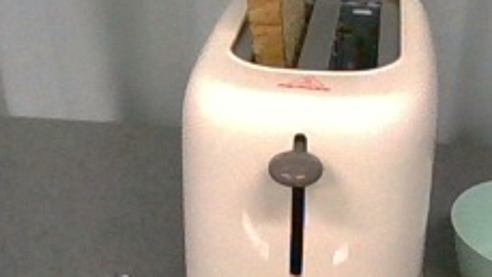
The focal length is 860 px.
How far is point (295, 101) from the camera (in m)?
0.394
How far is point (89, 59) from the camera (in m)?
0.730
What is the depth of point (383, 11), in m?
0.518
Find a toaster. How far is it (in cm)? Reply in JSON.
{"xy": [308, 157], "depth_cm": 38.2}
